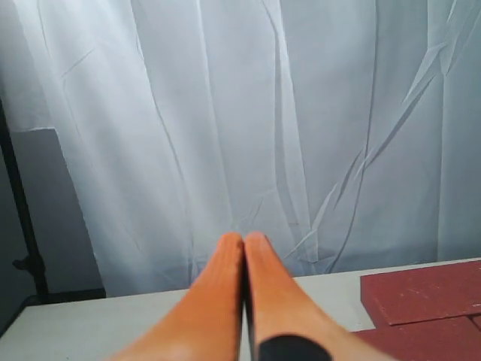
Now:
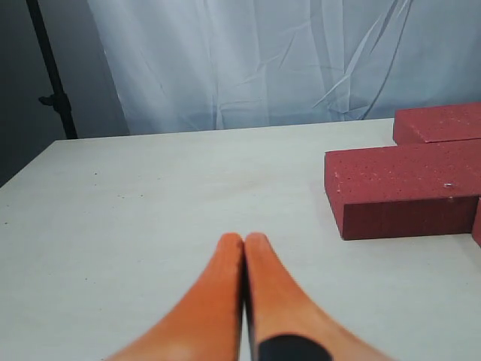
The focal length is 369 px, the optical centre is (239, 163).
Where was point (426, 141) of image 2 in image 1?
[390, 324]
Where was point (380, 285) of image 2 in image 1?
out of view
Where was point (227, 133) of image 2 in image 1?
hidden
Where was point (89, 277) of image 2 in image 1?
out of view
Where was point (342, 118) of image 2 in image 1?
[312, 267]
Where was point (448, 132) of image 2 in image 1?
[409, 310]
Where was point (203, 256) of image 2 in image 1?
out of view
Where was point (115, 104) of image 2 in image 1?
[90, 260]
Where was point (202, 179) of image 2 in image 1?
out of view
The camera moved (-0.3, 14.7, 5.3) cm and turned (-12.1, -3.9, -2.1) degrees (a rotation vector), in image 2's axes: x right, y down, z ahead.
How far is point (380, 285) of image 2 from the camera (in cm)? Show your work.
Same point in image 1: out of view, so can't triangulate
Depth ~ 35.2 cm
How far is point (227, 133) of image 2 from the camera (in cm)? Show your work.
Same point in image 1: hidden, so can't triangulate
Depth ~ 69.8 cm
